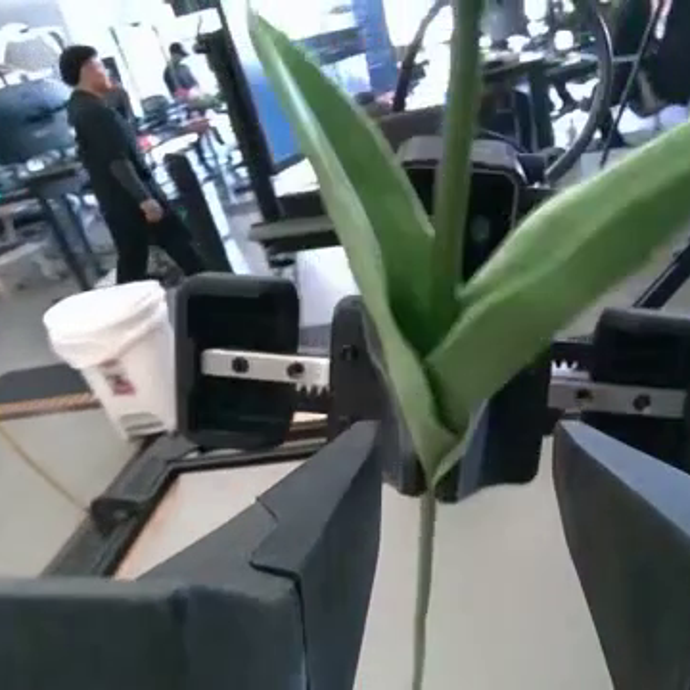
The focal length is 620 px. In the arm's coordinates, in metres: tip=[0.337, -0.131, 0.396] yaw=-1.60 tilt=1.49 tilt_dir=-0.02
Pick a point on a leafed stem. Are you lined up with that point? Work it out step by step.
Leafed stem: pixel (432, 288)
Going straight down, the gripper lands at: (474, 460)
Error right in the image ≈ -0.001 m
Error up in the image ≈ 0.003 m
Image right, in the arm's axes = (cos(yaw), sin(yaw)) = (cos(-1.60), sin(-1.60)) = (-0.029, -1.000)
Image up, in the arm's axes = (-sin(yaw), cos(yaw)) = (1.000, -0.029)
Move = error right * image right + error up * image up = -0.001 * (-0.029, -1.000) + 0.003 * (1.000, -0.029) = (0.003, 0.001) m
New position = tip + move = (0.337, -0.131) + (0.003, 0.001) = (0.340, -0.130) m
Length of the move = sqrt(0.003^2 + 0.001^2) = 0.003 m
Lined up (within 0.02 m)? 0.003 < 0.02, so yes
